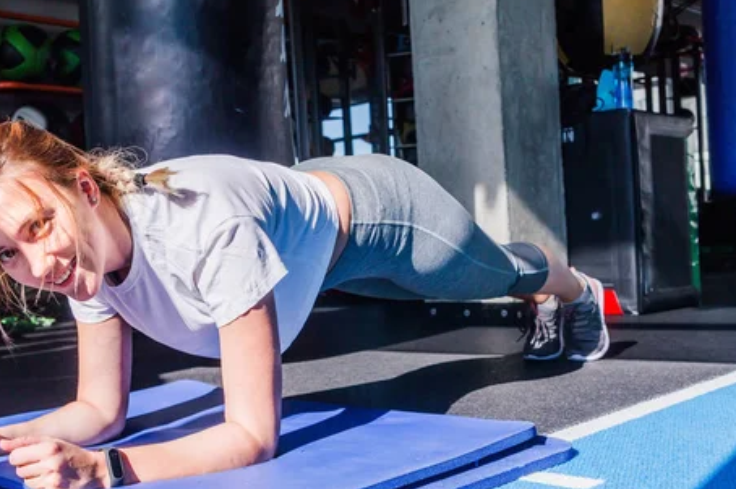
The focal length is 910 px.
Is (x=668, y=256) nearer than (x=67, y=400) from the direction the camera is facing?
No

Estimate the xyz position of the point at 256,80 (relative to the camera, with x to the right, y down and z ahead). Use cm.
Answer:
(-32, -48, 263)

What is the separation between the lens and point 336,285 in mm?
1810

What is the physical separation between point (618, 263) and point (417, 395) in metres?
1.74

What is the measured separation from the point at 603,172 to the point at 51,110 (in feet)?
10.8

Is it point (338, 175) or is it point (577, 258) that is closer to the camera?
point (338, 175)

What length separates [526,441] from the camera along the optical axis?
1.48 m

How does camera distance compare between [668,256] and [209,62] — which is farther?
[668,256]

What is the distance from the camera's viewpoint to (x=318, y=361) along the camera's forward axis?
9.20 feet

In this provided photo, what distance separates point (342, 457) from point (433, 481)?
0.14 metres

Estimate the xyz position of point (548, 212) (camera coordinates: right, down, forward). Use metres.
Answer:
(0.71, -0.12, 3.58)

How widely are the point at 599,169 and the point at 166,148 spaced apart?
1856 mm

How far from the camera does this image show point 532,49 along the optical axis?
357 centimetres

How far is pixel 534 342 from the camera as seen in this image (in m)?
2.49

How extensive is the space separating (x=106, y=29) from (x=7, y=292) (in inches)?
56.8

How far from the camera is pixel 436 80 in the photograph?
3.57m

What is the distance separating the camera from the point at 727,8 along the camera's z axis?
240 inches

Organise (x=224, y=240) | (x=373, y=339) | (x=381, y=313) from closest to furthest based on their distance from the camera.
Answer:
(x=224, y=240) → (x=373, y=339) → (x=381, y=313)

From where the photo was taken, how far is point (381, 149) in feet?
21.4

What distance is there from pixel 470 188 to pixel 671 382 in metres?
1.52

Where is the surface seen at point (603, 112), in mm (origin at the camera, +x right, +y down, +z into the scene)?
(929, -521, 3621)

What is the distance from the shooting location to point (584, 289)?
2.36 m

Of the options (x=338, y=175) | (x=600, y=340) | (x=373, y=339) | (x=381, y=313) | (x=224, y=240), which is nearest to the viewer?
(x=224, y=240)
